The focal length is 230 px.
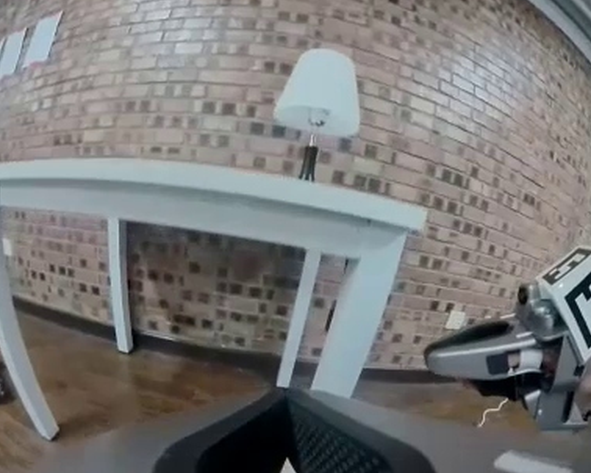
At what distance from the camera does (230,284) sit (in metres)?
0.88

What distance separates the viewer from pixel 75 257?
2.690 ft

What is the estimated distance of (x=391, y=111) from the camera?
84.0 centimetres

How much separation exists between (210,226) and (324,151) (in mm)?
674

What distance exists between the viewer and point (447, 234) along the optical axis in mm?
919

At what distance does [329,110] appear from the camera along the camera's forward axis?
1.608 ft

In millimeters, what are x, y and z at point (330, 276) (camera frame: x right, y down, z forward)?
(138, 154, 907)

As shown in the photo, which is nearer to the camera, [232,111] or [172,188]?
[172,188]

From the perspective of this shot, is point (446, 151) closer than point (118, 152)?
No

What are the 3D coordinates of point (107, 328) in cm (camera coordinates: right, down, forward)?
(-88.1, 40.0, 86.0)

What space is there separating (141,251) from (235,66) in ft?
2.59

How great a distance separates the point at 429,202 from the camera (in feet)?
2.94

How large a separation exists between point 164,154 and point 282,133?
1.430ft

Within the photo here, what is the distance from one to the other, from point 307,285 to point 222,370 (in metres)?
0.55

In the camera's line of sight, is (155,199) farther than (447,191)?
No

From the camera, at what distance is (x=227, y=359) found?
3.012ft

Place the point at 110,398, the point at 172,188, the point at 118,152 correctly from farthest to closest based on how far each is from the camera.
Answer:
1. the point at 118,152
2. the point at 110,398
3. the point at 172,188

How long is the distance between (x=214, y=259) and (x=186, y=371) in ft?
1.64

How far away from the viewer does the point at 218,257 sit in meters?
0.86

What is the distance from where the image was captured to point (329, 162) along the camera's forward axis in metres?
0.85

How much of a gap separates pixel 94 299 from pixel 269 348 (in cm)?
84.5

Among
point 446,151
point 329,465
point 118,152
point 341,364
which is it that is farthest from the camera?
point 446,151

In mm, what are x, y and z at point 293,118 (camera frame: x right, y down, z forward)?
(-4, -286, 553)
